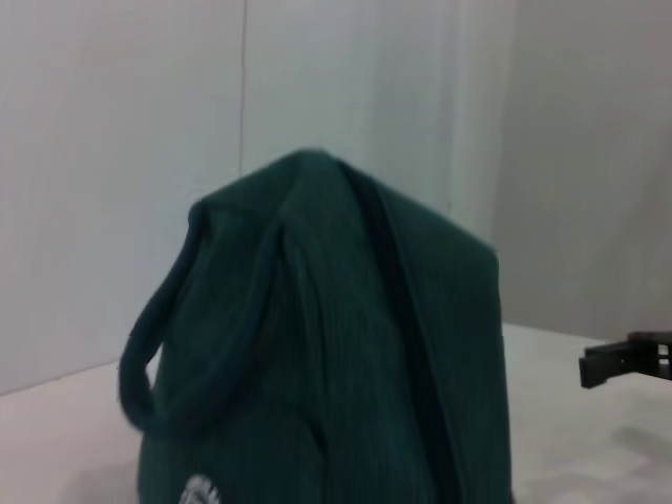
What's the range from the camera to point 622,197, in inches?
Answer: About 55.4 in from the camera.
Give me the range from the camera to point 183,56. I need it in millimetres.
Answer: Looks like 622 mm.
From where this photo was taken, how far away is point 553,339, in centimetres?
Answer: About 77.8 cm from the camera.
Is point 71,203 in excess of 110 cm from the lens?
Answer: No
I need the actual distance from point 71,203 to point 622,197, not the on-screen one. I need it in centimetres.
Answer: My estimate is 121.9 cm.
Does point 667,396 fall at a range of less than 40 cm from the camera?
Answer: No
